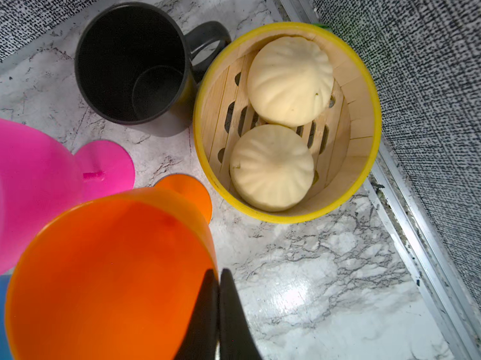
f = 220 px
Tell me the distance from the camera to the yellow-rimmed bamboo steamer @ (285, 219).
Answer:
0.186 meters from the camera.
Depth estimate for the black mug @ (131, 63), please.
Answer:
Around 0.212 meters.
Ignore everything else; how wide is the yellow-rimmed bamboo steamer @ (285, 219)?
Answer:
Around 0.158 meters, I'd say.
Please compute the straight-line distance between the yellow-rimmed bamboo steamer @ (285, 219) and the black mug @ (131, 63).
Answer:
That's roughly 0.198 meters.
